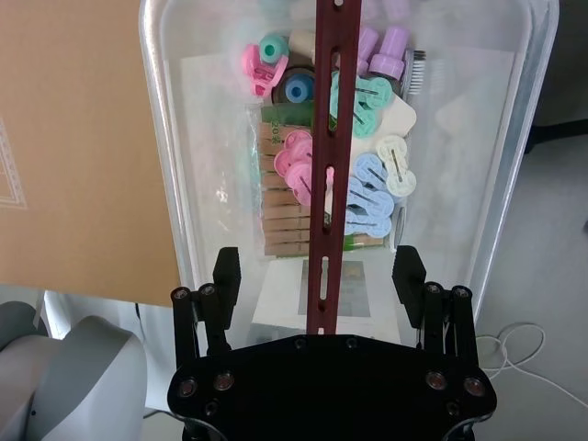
Work out how far the point at (520,302) is from the camera's viewpoint. In cm, please. Digits only.
102.7
Which one is closer up, the point at (421,110) or the point at (107,90)?
point at (421,110)
distance the point at (421,110) and the point at (141,141)
In cm, please. Digits only.
29.9
Checking: how far is the point at (373,109) from my camera right now, in cm? Digits only.
32.0
